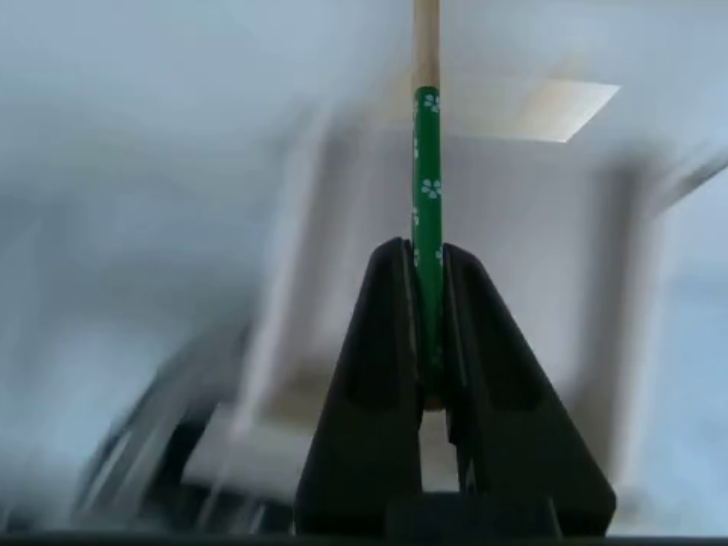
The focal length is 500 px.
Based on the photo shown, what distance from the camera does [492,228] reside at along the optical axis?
55.4 centimetres

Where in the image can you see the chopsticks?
[426, 137]

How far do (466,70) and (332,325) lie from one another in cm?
37.4

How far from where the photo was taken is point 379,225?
0.582 m

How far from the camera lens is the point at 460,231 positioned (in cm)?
56.1

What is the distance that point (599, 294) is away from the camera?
21.13 inches

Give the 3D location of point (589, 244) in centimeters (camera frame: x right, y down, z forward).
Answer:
(24.9, -3.1, 53.4)

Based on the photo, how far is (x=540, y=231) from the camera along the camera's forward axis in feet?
1.757

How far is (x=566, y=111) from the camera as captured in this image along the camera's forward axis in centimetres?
31.1

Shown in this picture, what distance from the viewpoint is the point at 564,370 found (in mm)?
540

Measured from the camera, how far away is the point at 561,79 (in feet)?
0.907

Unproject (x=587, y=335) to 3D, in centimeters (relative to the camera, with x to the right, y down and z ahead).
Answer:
(24.9, 7.0, 53.8)

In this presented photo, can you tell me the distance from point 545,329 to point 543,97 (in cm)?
31.5
